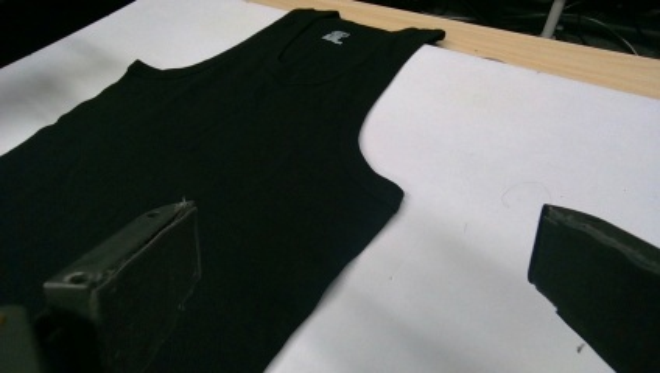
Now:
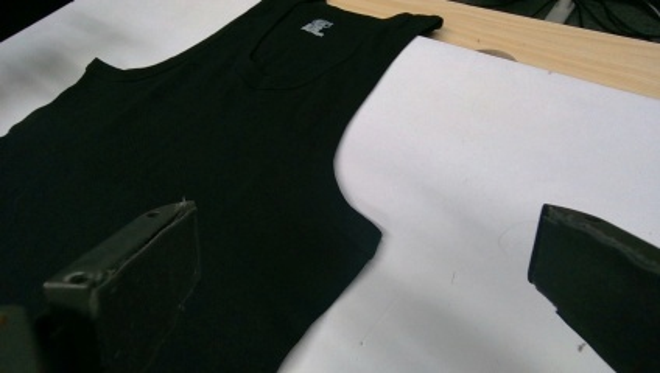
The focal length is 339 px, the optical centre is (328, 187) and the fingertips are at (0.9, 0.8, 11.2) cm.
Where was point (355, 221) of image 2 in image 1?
[380, 184]
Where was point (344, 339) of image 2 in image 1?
[376, 275]
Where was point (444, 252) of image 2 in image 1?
[457, 207]
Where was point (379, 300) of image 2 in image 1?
[404, 244]
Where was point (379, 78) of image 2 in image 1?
[393, 76]
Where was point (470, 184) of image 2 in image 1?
[476, 156]
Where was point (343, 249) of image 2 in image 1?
[371, 205]
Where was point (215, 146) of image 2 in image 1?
[251, 129]
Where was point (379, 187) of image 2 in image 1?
[398, 158]
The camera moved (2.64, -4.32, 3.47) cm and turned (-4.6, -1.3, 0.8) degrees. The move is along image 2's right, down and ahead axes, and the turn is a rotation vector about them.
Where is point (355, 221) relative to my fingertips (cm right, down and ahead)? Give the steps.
Match in image 1: (380, 184)
Lens distortion: small
Without the rotation = (380, 184) rotated by (4.6, 1.3, -0.8) degrees = (388, 156)
Parallax in y = 156 - 221 = -65 px
Pixels from centre = 156 - 187 = -31 px
Depth = (focal length * move down - pixels from centre * move ahead) / parallax = (339 * (-4.32) - (-31) * 3.47) / (-65) = (-1464.48 - (-107.57)) / (-65) = -1356.91 / (-65) = 20.9 cm
Right of the camera = (x - centre x) * depth / focal length = (355 - 328) * 20.9 / 339 = 1.7 cm
Down from the camera = (y - centre y) * depth / focal length = (221 - 187) * 20.9 / 339 = 2.1 cm
Offset = (right, down, depth) - fingertips = (1.7, 2.1, 20.9) - (0.9, 0.8, 11.2) = (0.8, 1.3, 9.7) cm
Between the fingers? no
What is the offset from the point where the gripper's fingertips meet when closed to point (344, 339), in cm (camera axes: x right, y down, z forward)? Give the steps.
Match in image 1: (376, 275)
Lens distortion: small
Without the rotation = (376, 275) rotated by (4.6, 1.3, -0.8) degrees = (384, 246)
Parallax in y = 246 - 339 = -93 px
Pixels from centre = 246 - 187 = 59 px
Depth = (focal length * move down - pixels from centre * move ahead) / parallax = (339 * (-4.32) - 59 * 3.47) / (-93) = (-1464.48 - 204.73) / (-93) = -1669.21 / (-93) = 17.9 cm
Right of the camera = (x - centre x) * depth / focal length = (344 - 328) * 17.9 / 339 = 0.8 cm
Down from the camera = (y - centre y) * depth / focal length = (339 - 187) * 17.9 / 339 = 8.0 cm
Offset = (right, down, depth) - fingertips = (0.8, 8.0, 17.9) - (0.9, 0.8, 11.2) = (-0.1, 7.2, 6.7) cm
Between the fingers? no
